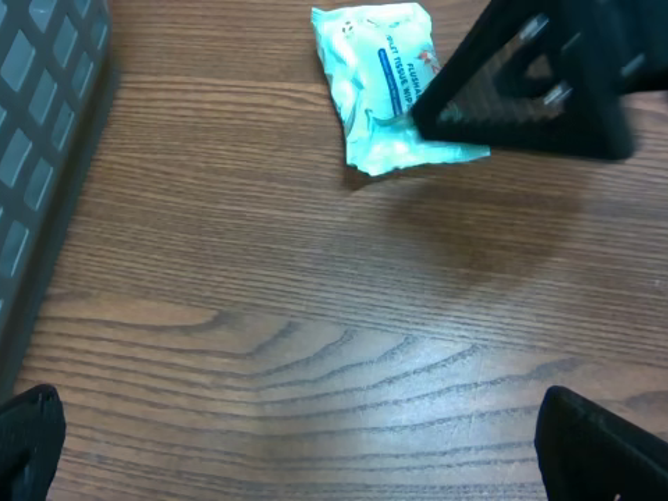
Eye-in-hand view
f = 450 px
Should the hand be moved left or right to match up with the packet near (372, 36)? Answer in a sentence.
To reach the packet near (372, 36), the hand has to go right.

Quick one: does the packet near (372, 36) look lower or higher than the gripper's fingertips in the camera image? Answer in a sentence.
The packet near (372, 36) is higher in the camera image.

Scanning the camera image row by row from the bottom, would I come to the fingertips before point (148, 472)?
No.

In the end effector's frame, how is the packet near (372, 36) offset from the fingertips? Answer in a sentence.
In the gripper's own frame, the offset from the fingertips to the packet near (372, 36) is 47 mm to the right, 69 mm up and 229 mm forward.

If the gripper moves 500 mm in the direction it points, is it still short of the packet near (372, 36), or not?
No

